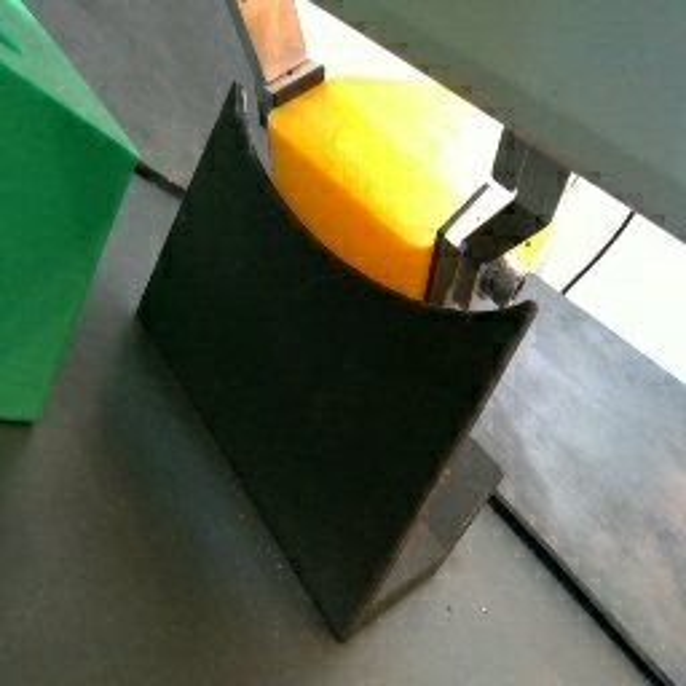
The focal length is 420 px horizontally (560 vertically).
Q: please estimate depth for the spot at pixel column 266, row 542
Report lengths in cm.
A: Approximately 11.0cm
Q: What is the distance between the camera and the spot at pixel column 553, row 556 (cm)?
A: Approximately 27.4cm
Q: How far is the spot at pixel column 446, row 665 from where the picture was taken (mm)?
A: Approximately 119mm
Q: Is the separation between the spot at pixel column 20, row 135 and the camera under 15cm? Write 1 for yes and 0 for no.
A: 1
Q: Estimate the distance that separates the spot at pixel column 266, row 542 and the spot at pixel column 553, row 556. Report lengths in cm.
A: Approximately 23.9cm
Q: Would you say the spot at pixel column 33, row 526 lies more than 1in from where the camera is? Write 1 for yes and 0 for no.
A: 1
